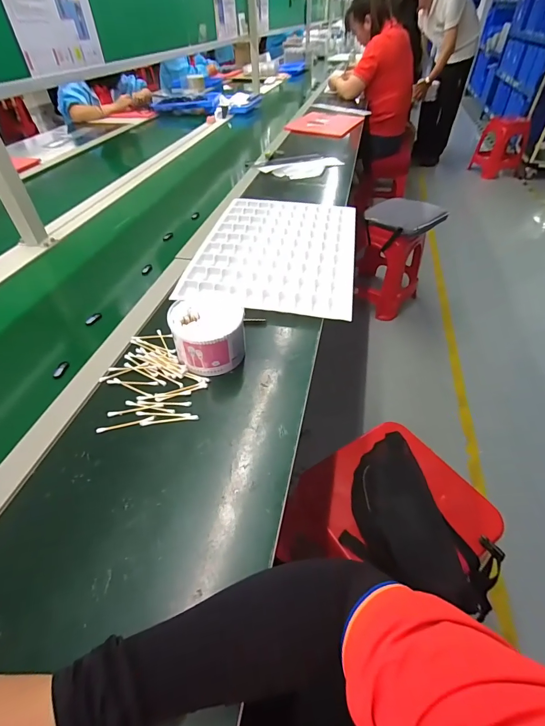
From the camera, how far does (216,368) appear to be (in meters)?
0.521

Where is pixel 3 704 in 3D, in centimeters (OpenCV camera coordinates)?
(-15.7, 19.9, 20.6)

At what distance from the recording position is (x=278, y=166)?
118.3 centimetres

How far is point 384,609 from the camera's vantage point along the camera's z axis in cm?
26.9

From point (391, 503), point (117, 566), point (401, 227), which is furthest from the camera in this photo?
point (401, 227)

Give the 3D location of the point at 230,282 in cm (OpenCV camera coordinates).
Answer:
(-8.2, -15.6, 68.1)

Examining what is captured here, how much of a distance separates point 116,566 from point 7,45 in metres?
1.022

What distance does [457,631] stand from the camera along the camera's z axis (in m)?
0.237

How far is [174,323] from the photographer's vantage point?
50.3cm

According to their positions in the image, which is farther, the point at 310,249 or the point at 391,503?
the point at 310,249

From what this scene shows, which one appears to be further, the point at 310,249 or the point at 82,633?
the point at 310,249

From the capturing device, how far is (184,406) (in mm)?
487

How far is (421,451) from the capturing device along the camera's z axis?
75.3 cm

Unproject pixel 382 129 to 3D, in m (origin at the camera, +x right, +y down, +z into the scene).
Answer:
(0.685, -1.457, 2.194)

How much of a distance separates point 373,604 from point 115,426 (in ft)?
1.178

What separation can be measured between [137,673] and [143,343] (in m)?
0.427

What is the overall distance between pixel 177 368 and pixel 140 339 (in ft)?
0.327

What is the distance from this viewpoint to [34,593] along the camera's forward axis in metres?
0.330

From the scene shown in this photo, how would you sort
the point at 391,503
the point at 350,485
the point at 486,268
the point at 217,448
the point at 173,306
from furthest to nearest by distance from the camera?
the point at 486,268 → the point at 350,485 → the point at 391,503 → the point at 173,306 → the point at 217,448

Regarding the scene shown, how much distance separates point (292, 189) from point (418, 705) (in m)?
1.168

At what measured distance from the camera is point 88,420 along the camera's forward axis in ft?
1.546

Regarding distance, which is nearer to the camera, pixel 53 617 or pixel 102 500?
pixel 53 617

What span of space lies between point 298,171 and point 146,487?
1.095 m
